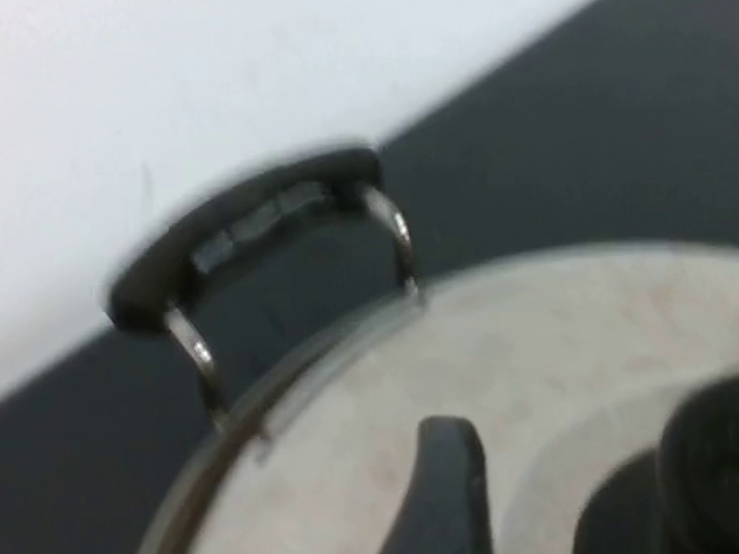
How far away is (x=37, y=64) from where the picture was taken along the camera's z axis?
0.34 meters

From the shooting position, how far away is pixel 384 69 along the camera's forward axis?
472 millimetres

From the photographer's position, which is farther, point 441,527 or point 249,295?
point 249,295

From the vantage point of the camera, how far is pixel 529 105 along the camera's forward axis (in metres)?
0.54

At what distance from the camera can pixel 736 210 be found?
46.5 centimetres

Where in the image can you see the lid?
[551,349]

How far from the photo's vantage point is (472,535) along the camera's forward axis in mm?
84

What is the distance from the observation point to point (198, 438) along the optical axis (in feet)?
1.30

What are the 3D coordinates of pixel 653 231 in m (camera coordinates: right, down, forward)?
(0.134, -0.022, 0.458)

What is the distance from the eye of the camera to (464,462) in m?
0.10

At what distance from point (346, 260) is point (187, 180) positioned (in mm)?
87

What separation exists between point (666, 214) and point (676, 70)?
0.13m

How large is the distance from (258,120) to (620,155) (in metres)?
0.19

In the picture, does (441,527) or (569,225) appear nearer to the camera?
(441,527)

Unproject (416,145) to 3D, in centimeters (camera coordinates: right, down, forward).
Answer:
(2.5, -7.1, 51.7)

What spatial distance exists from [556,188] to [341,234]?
0.11 m

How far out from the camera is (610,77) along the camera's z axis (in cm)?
55.0
